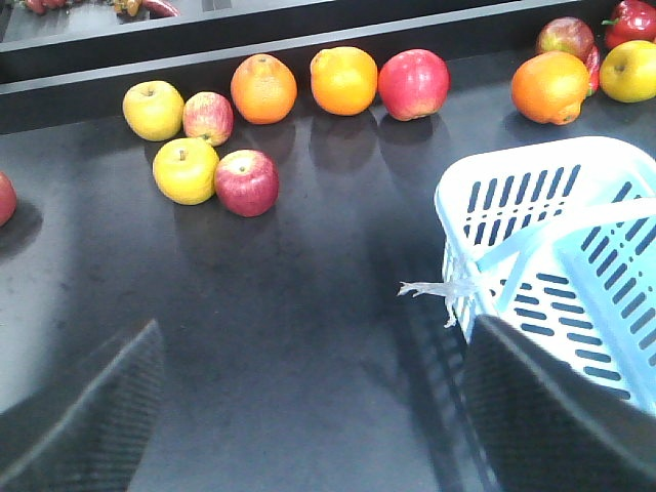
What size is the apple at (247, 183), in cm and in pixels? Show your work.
Physical size: about 7.9 cm
Edges: (247, 150), (247, 216)
Size in the image = 216 - 150 = 66 px
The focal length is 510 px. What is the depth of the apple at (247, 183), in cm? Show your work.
Depth = focal length * physical size / size in the image = 510 * 7.9 / 66 = 61.0 cm
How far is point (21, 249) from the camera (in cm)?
62.1
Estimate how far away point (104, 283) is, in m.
0.58
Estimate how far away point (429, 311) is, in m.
0.54
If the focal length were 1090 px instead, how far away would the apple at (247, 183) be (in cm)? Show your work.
Depth = focal length * physical size / size in the image = 1090 * 7.9 / 66 = 130.5 cm
